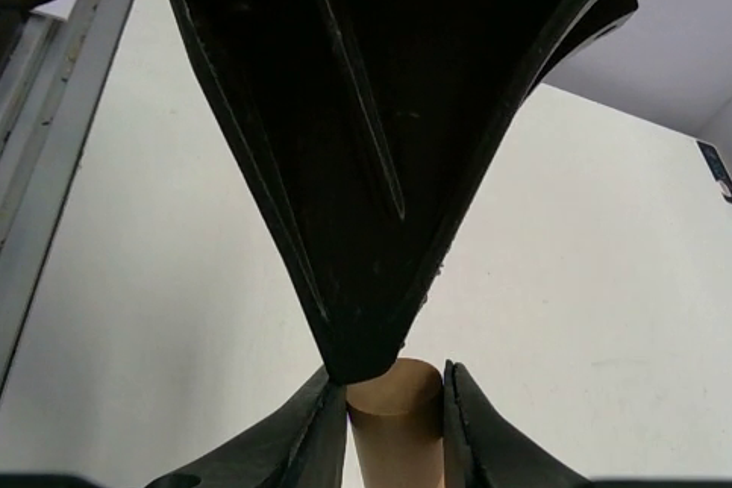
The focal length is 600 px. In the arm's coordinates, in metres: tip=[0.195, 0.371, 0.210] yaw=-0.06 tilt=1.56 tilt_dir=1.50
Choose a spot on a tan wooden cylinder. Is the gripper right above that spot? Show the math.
Tan wooden cylinder: pixel (399, 485)
Spot straight below the gripper: (396, 376)
Offset right in the picture ≈ 0.006 m
Offset up in the picture ≈ -0.024 m
Picture right, in the arm's axes = (cos(yaw), sin(yaw)) = (cos(-0.06), sin(-0.06)) = (0.998, -0.060)
Picture up, in the arm's axes = (-sin(yaw), cos(yaw)) = (0.060, 0.998)
Move = offset right × picture right + offset up × picture up = 0.006 × (0.998, -0.060) + (-0.024) × (0.060, 0.998) = (0.005, -0.024) m
Goal = tip + move = (0.195, 0.371) + (0.005, -0.024) = (0.200, 0.347) m
Length of the move = √(0.005² + (-0.024)²) = 0.025 m
Lined up (within 0.02 m)? 0.025 ≥ 0.02, so no
